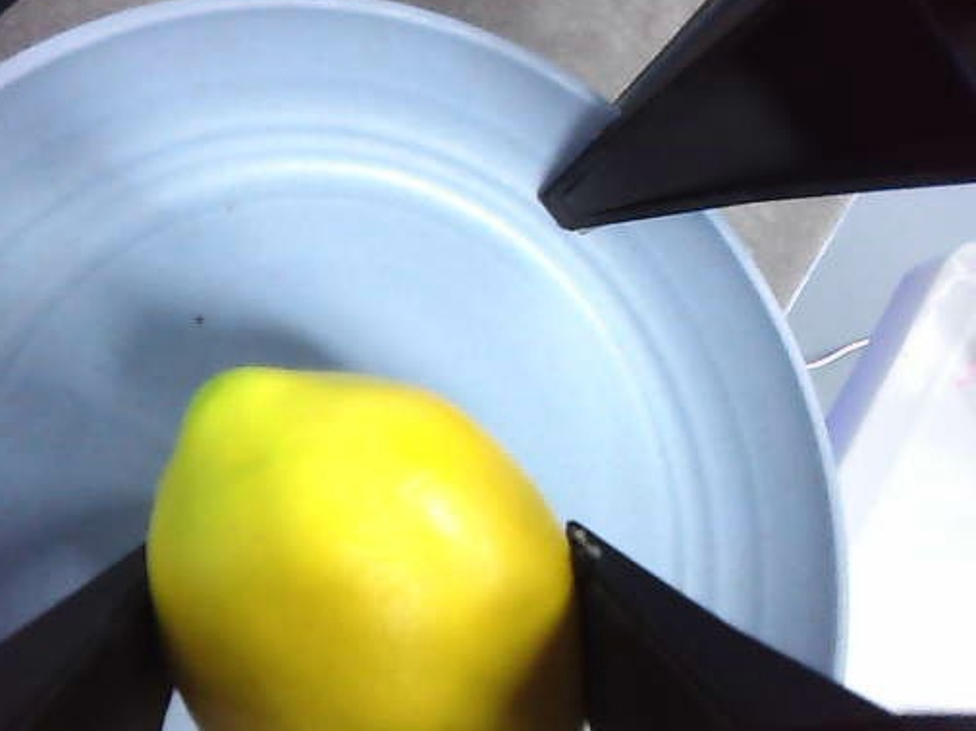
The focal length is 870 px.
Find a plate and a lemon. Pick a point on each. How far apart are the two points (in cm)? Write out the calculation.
Plate: at (288, 178), depth ≈ 21.2 cm
Lemon: at (361, 573), depth ≈ 10.0 cm
Offset in the image plane ≈ 7.3 cm
Depth offset = 21.2 − 10.0 = 11.2 cm
Total distance = √(offset in the image plane² + depth offset²) = √(7.3² + 11.2²) = 13.4 cm
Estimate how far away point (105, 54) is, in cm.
17.0
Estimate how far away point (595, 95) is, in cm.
20.0
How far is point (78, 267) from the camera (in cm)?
19.6
